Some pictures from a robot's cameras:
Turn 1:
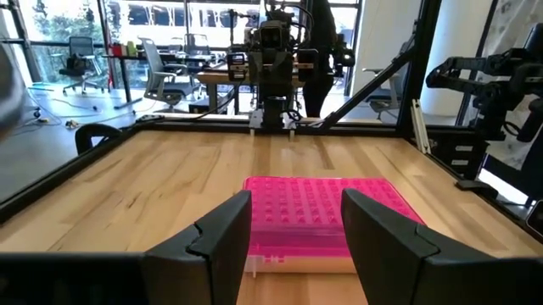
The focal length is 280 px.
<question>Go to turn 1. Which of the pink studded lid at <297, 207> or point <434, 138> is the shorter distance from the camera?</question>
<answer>the pink studded lid at <297, 207></answer>
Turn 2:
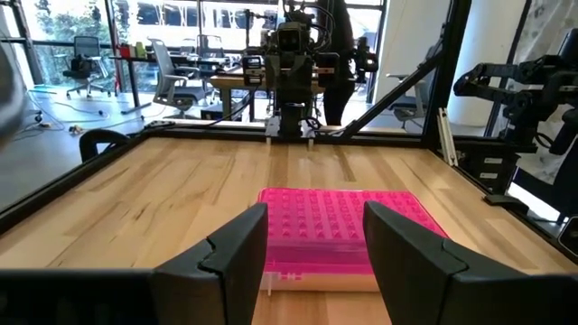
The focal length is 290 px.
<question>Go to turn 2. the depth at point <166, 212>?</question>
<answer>428mm</answer>
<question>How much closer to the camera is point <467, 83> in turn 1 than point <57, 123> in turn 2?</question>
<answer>2648mm</answer>
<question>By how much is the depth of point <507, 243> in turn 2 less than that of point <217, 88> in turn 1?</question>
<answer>1634mm</answer>
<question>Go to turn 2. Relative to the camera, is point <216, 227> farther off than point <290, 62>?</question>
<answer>no</answer>
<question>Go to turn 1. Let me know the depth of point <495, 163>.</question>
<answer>2481mm</answer>
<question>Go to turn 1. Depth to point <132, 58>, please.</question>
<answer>3884mm</answer>
